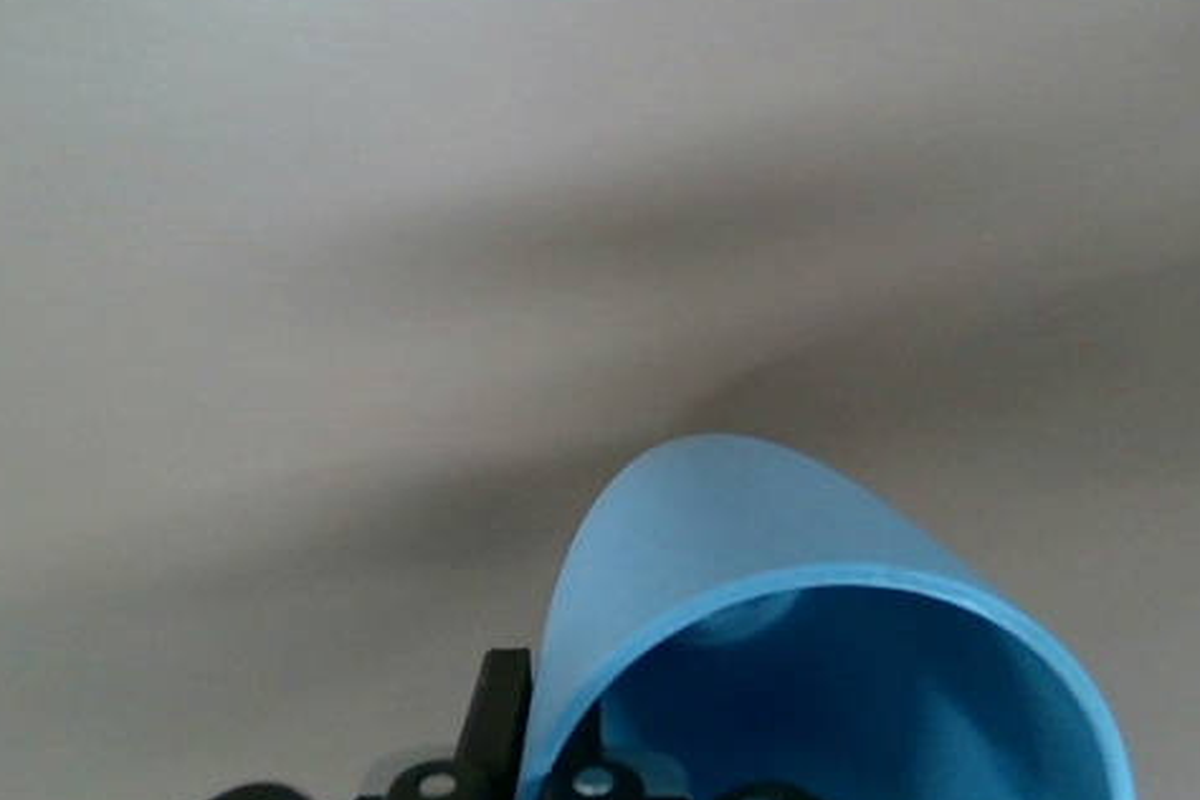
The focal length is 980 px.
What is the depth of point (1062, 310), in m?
0.288
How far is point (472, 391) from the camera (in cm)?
28.3
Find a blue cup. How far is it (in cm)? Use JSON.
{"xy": [758, 624], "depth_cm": 24.4}
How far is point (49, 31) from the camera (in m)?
0.247
